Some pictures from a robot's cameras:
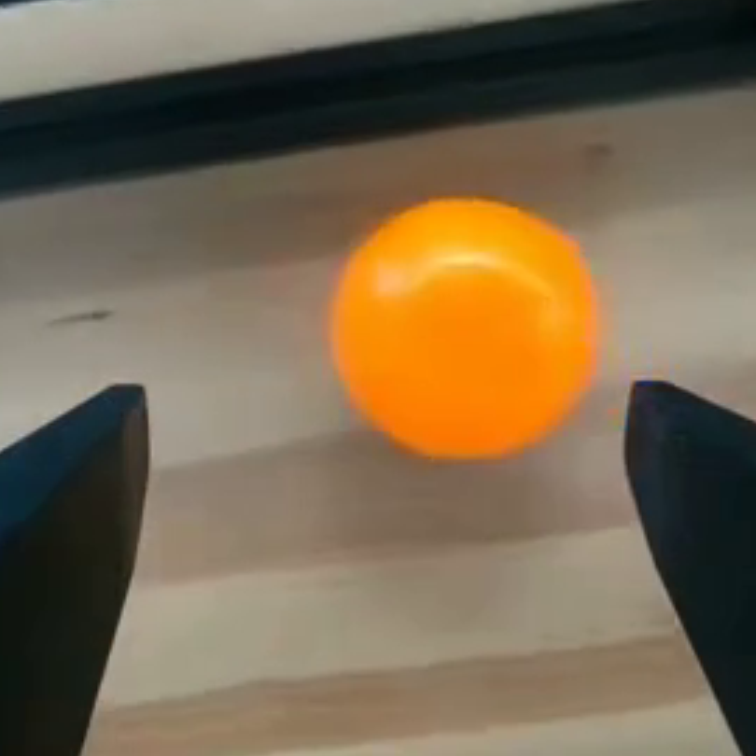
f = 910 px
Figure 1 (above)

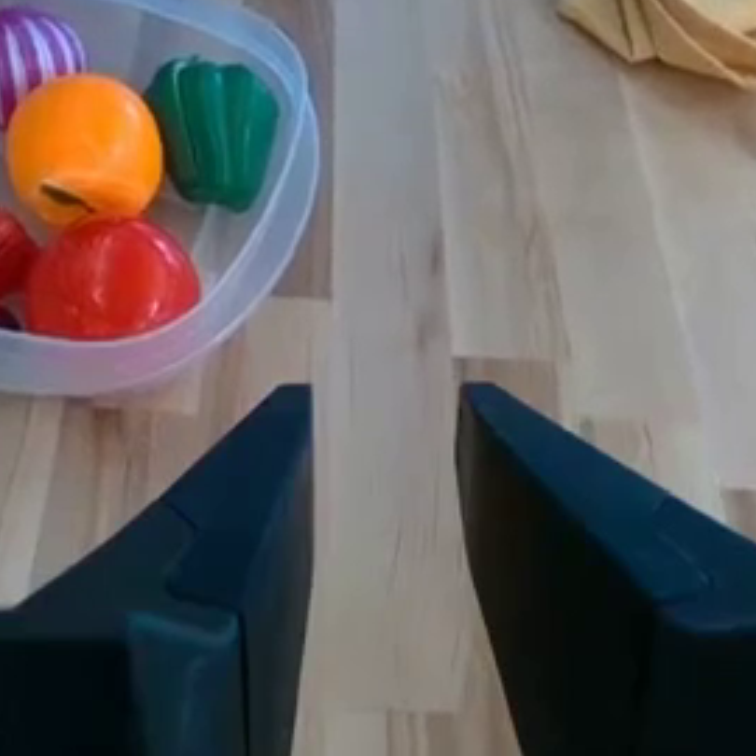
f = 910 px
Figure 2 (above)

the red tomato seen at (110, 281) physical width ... 0.05 m
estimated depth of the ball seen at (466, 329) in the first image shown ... 0.17 m
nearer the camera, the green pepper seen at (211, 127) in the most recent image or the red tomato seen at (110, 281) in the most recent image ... The red tomato
